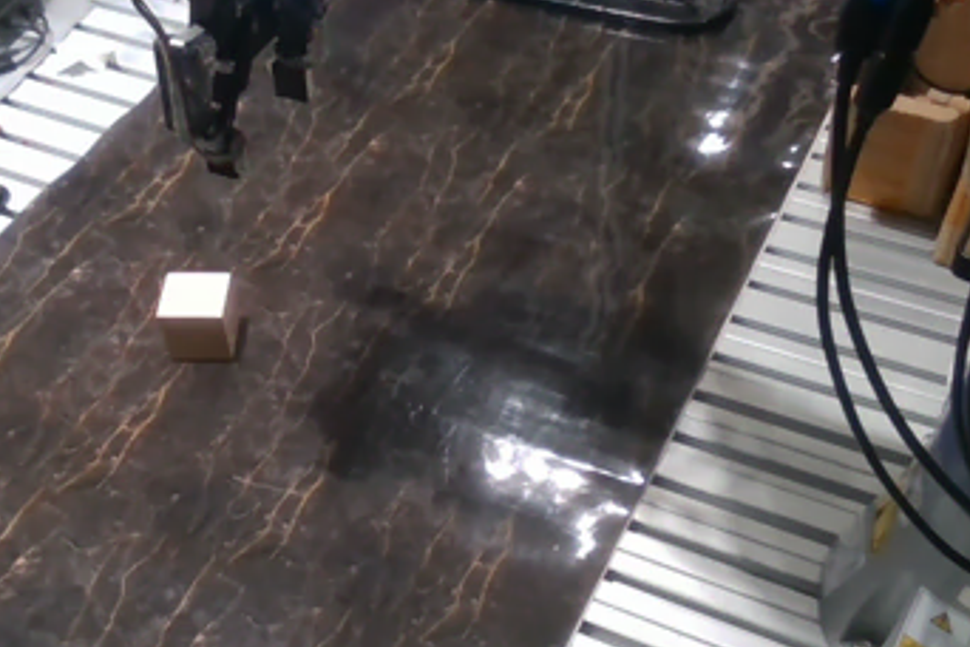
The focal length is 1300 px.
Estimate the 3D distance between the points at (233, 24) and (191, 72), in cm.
4.7
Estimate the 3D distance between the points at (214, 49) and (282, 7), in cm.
5.6
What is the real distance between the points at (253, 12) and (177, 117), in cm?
7.7
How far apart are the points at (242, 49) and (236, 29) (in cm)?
1.2
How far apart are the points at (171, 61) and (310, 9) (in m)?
0.134
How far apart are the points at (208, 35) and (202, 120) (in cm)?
4.8
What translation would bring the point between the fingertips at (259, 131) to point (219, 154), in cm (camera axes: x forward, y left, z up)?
-4.7, 1.8, -2.4
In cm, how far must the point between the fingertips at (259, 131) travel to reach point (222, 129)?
6.7
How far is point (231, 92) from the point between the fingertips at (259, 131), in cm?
7.4
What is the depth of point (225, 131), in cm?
78.5
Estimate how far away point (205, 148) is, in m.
0.792
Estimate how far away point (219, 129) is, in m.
0.776
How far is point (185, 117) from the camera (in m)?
0.763
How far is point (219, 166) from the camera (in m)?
0.799
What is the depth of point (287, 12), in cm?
79.4
